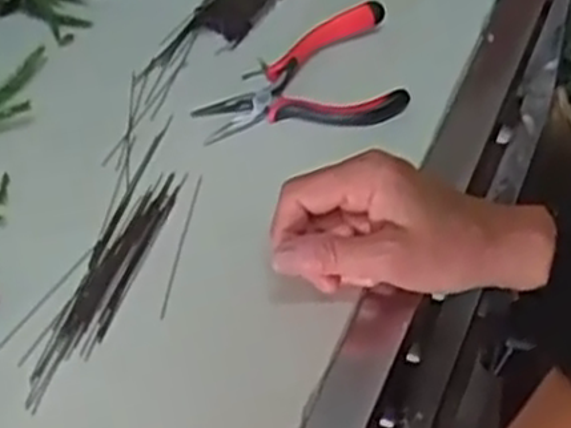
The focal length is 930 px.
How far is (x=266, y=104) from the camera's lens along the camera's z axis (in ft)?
1.902

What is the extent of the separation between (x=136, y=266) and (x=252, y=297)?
2.67 inches

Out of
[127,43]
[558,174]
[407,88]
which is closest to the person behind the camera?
[407,88]

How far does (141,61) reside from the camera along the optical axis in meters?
0.625

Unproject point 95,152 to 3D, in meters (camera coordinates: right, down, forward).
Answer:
(-0.119, -0.039, 0.582)

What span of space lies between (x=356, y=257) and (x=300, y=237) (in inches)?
1.31

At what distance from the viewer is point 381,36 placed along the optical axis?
61.6cm

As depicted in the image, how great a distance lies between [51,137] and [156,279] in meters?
0.134

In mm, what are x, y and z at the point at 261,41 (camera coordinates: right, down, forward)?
(-16, -115, 624)

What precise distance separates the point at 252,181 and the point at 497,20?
199mm

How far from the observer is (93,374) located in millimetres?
490

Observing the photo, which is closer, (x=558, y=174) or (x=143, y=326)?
(x=143, y=326)

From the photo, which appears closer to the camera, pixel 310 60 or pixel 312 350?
pixel 312 350

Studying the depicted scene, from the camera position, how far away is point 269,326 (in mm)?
503

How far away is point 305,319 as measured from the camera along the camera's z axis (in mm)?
501

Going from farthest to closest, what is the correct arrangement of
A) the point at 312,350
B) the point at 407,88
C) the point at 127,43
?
the point at 127,43
the point at 407,88
the point at 312,350

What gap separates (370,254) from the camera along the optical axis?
0.453 m

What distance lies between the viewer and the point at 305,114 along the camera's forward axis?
1.877ft

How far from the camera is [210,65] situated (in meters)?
0.613

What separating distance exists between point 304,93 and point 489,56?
122mm

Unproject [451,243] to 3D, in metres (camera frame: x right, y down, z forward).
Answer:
(0.082, 0.015, 0.460)

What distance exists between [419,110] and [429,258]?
0.143 m

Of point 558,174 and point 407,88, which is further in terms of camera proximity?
point 558,174
